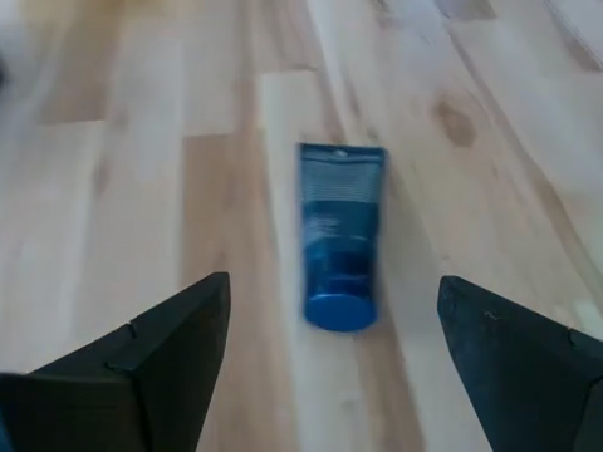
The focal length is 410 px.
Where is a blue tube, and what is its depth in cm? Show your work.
Position in the image: (338, 239)
Endpoints: (302, 236), (377, 240)
Span in pixels = √((377 - 302)² + (240 - 236)²) = 75 px
Real span ≈ 3.1 cm
Depth = focal length × real span / span in pixels = 410 × 3.1 / 75 = 16.9 cm
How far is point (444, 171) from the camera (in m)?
0.211
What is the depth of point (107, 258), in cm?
18.0
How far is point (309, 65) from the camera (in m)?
0.255
